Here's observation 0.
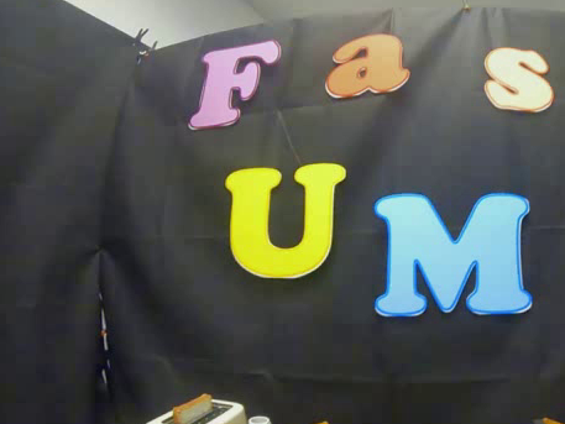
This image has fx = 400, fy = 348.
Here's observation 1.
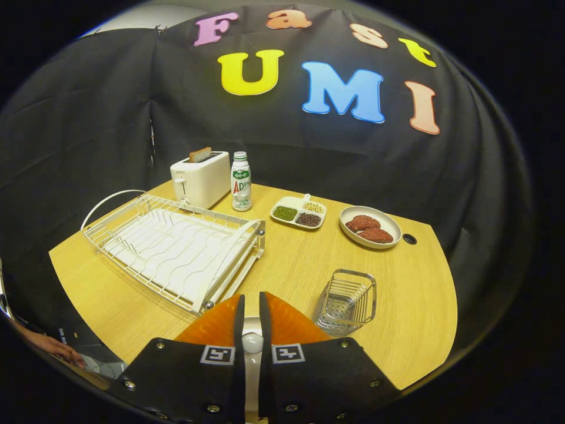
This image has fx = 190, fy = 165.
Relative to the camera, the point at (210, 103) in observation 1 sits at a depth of 71.3 cm.
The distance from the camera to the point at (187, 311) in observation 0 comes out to 101.4 cm.
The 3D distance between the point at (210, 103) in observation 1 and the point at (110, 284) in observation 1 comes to 88.7 cm.
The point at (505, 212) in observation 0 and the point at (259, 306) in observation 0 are 61.4 cm apart.
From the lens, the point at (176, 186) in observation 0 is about 111.0 cm away.
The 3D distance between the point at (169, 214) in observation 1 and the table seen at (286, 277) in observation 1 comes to 40.1 cm.
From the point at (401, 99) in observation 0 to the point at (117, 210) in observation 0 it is 87.2 cm.
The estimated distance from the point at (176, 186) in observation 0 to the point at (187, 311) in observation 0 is 37.6 cm.
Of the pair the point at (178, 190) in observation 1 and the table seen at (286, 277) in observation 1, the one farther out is the point at (178, 190) in observation 1.
